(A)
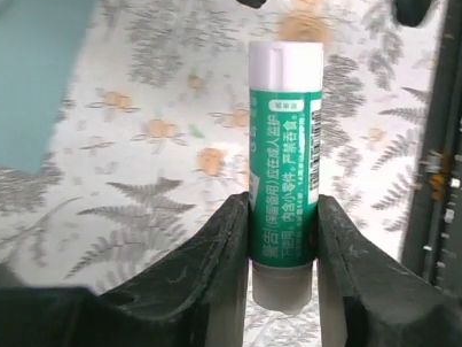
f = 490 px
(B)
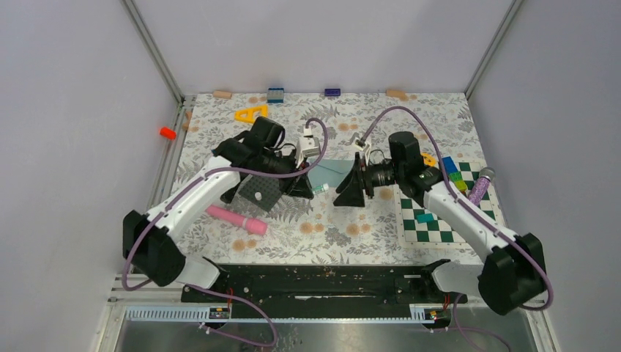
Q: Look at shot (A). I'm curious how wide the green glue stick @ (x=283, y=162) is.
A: 2 centimeters.
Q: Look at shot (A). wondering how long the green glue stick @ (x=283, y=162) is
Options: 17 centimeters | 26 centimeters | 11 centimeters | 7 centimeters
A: 7 centimeters
